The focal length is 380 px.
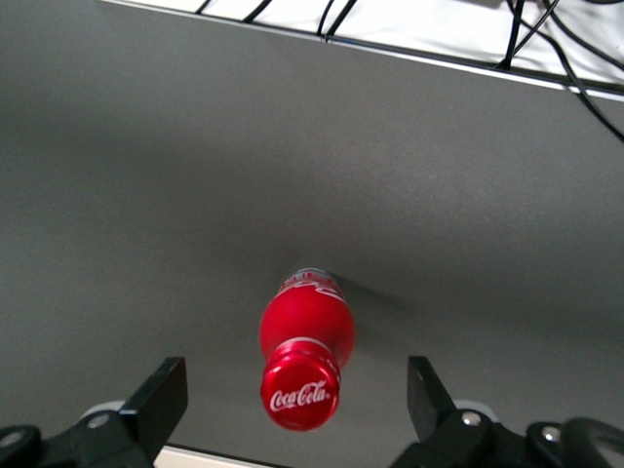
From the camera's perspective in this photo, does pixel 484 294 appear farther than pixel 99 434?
Yes

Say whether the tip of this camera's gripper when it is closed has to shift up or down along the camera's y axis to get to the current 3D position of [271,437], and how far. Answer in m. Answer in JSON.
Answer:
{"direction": "down", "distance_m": 0.115}

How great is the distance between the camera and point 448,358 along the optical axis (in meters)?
0.31

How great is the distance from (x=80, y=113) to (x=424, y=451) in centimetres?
34.4

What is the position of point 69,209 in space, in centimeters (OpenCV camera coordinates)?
(-20.5, -2.1, 30.9)

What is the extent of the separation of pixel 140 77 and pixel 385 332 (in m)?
0.29

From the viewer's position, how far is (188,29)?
30.1 centimetres

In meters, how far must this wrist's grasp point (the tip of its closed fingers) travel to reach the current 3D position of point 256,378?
0.17

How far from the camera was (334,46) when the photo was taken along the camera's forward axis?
11.82 inches

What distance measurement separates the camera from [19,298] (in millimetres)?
309

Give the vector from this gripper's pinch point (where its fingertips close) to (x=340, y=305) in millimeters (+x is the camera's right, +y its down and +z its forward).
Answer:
(23, -15, 47)

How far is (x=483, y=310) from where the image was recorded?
0.31 meters

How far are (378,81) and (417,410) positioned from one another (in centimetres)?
25.8

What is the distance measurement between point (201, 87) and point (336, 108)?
0.362ft

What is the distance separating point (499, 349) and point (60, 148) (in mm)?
402

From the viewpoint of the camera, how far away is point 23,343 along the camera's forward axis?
1.015ft

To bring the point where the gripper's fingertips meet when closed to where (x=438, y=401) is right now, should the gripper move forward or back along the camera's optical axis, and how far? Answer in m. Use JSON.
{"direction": "back", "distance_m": 0.050}

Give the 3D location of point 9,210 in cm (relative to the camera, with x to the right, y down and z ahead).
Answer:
(-25.5, -2.0, 30.9)

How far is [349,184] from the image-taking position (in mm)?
305

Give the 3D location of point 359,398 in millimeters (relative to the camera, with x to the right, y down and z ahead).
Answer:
(36, 136, 311)

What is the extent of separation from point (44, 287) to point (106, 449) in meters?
0.29

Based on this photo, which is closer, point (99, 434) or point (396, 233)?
point (99, 434)

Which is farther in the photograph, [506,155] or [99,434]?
[506,155]

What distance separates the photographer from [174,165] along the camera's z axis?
306 millimetres

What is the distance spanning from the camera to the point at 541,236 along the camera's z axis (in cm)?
30.8
